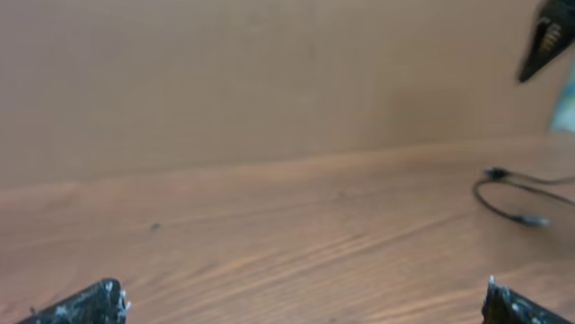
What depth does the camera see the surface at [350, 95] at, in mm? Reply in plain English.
The camera sees the surface at [350, 95] at a depth of 679 mm.
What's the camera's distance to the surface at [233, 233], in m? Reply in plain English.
The range from the camera to the surface at [233, 233] is 0.454 m.
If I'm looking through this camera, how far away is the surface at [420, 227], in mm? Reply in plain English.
The range from the camera to the surface at [420, 227] is 481 mm.
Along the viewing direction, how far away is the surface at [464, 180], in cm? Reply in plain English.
The surface at [464, 180] has a depth from the camera of 61.5 cm.
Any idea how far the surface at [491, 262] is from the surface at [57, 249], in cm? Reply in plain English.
distance from the surface at [491, 262] to the surface at [57, 249] is roughly 49.1 cm
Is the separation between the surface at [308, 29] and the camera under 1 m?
Yes
